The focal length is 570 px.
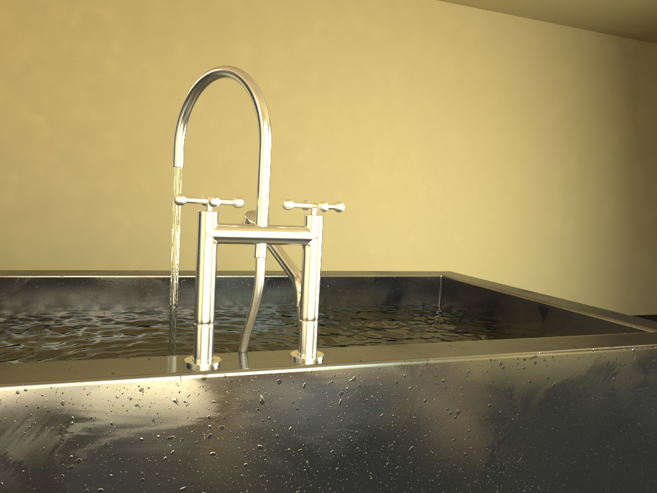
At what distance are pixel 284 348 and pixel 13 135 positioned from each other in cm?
310

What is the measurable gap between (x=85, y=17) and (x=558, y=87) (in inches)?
155

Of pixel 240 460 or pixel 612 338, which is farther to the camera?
pixel 612 338

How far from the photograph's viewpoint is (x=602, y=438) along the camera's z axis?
1.08 metres

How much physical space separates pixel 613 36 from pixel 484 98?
1.56 m

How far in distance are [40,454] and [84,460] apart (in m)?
0.05

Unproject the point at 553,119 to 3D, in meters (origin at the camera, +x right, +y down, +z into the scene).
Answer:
(2.03, -1.07, 5.14)

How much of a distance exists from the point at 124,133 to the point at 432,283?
268 cm

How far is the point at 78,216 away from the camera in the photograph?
3814mm

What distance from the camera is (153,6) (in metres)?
3.87

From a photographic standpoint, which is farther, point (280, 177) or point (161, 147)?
point (280, 177)

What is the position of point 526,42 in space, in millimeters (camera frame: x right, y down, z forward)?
(1729, -1704, 4970)

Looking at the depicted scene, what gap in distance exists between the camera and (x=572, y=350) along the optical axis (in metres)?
1.04

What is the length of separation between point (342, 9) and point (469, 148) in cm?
155

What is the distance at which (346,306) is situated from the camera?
194cm

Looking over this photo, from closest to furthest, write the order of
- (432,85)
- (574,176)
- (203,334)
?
(203,334), (432,85), (574,176)

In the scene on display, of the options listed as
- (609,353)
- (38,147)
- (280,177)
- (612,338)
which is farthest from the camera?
(280,177)

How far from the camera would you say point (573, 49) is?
5156 mm

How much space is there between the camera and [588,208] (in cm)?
537

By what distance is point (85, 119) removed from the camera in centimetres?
378

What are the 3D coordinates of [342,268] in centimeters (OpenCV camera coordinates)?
(11, 24, 452)

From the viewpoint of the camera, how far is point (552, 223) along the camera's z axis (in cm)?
523

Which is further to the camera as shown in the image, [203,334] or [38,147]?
[38,147]
